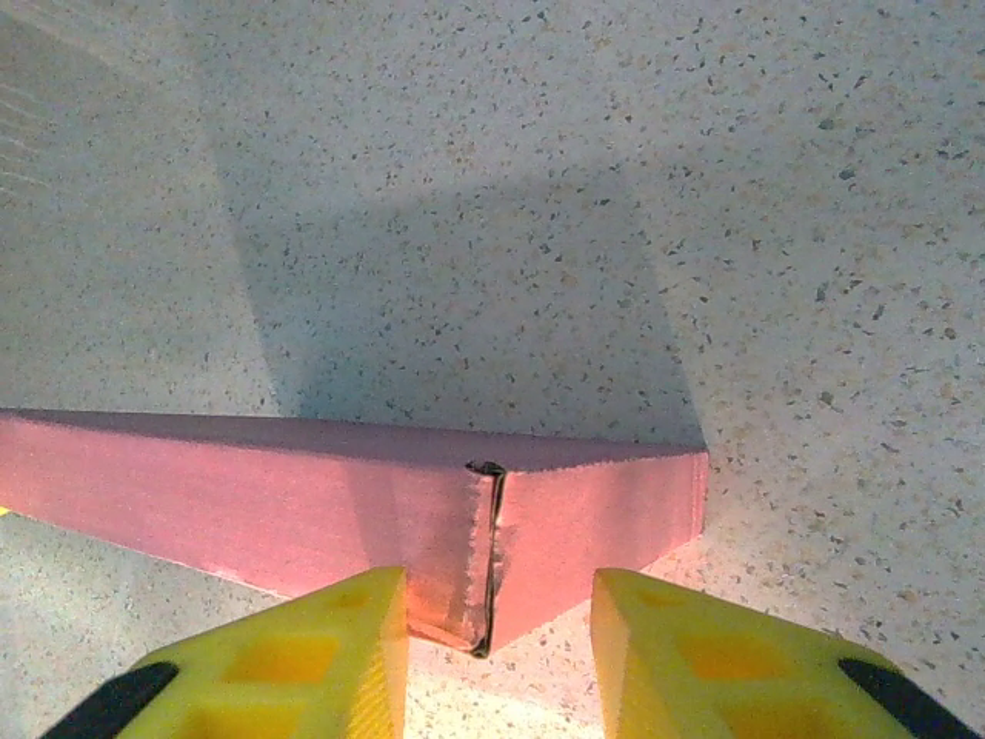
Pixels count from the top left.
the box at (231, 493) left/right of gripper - Left.
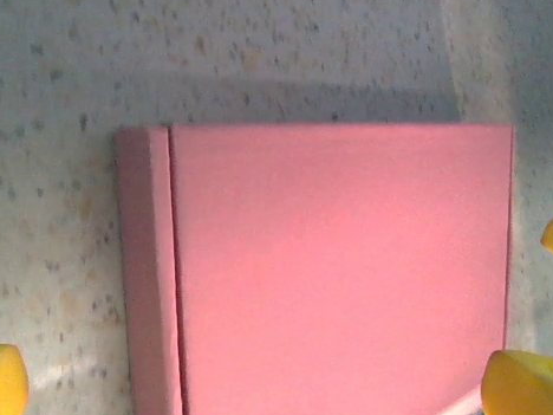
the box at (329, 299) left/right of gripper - Right.
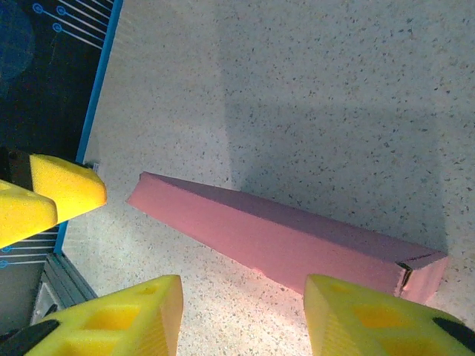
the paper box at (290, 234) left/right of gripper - Right.
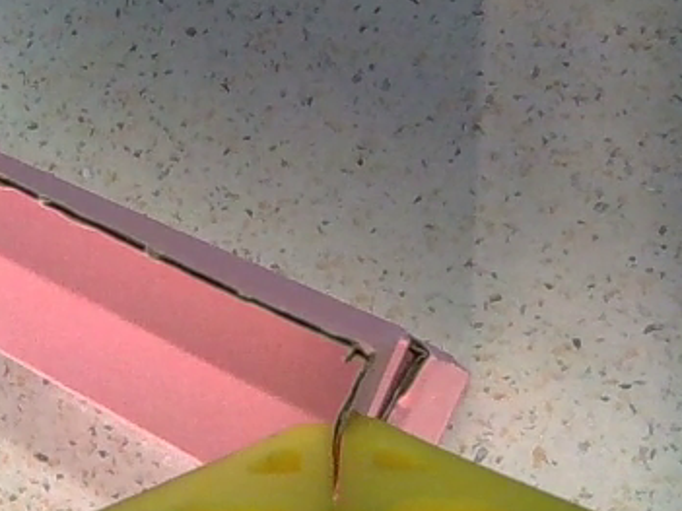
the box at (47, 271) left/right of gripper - Left.
